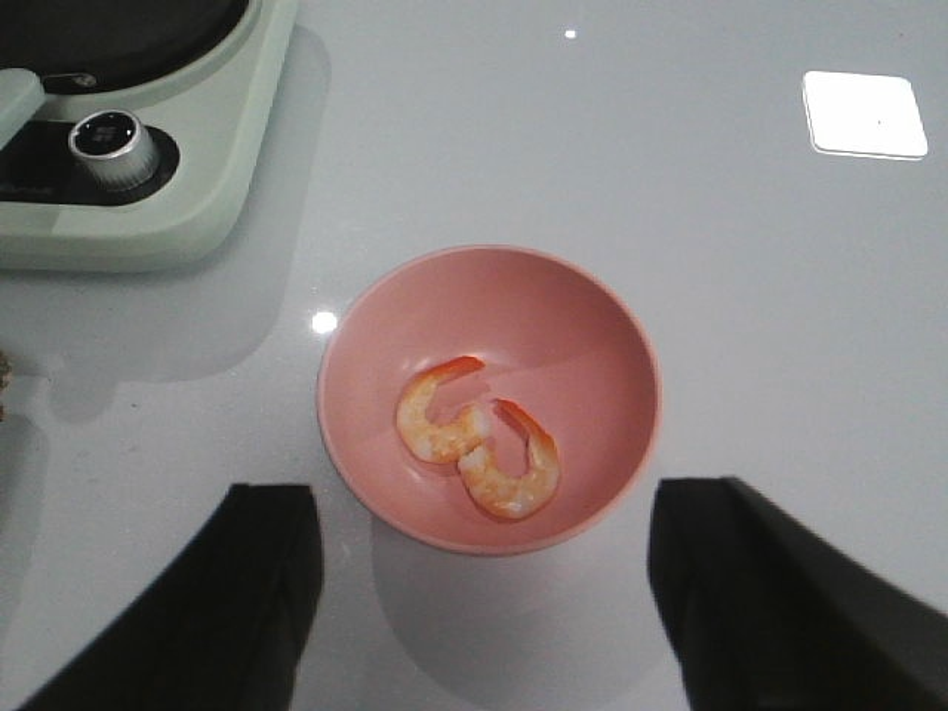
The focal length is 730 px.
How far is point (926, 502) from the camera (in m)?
0.322
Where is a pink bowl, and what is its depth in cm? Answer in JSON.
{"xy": [568, 354], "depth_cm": 33.3}
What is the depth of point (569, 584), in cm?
30.7
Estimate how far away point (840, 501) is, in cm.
32.2
